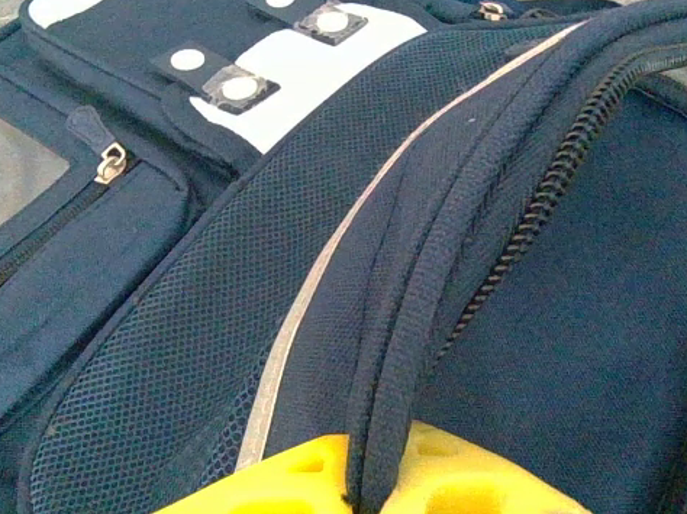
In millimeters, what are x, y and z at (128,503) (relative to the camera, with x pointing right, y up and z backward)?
(-56, -64, -151)

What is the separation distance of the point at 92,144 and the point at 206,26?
8.2cm

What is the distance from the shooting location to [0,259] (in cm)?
21.1

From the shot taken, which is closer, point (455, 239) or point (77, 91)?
point (455, 239)

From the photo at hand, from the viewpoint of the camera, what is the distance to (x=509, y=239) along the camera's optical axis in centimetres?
8.8

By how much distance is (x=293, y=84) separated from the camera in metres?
0.237

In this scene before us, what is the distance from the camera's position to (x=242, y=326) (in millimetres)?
171

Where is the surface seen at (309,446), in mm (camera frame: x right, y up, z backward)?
(-5, -28, -84)

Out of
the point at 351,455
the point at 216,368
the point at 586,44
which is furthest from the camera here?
the point at 216,368

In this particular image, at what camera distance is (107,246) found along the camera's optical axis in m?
0.205

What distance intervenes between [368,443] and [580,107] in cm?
6.5

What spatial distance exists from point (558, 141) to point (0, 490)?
184 millimetres

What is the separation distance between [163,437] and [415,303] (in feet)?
0.356

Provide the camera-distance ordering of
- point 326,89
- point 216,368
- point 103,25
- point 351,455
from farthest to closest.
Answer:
point 103,25 → point 326,89 → point 216,368 → point 351,455

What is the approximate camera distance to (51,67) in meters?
0.269

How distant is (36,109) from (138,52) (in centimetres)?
5.0

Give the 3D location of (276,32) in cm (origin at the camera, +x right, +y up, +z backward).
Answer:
(-3.1, 10.3, -25.9)

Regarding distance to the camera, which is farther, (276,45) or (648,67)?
(276,45)

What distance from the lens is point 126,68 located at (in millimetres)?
252

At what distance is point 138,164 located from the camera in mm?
222

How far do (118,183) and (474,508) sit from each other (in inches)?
7.40

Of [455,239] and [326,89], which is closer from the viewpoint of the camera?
[455,239]

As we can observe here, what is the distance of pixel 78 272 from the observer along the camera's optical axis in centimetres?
20.1
